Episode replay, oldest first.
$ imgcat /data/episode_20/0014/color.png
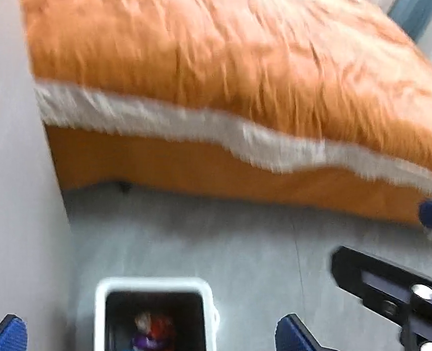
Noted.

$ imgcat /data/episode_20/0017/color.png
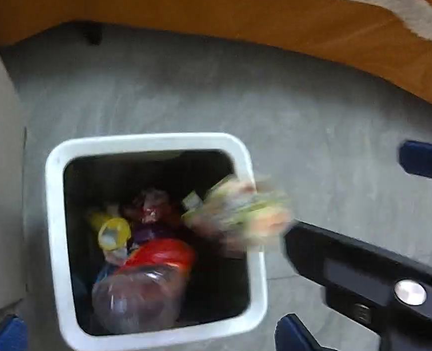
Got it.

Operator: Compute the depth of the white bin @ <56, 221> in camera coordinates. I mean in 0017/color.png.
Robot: 25 centimeters
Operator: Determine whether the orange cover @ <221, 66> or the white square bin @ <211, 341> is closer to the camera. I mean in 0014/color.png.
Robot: the white square bin
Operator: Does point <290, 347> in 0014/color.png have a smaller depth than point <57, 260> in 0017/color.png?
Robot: yes
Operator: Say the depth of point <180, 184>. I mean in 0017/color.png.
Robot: 46 centimeters
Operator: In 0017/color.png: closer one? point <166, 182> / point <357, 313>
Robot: point <357, 313>
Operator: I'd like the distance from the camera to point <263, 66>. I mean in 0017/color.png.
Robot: 77 centimeters
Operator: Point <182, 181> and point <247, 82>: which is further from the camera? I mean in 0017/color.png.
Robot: point <247, 82>
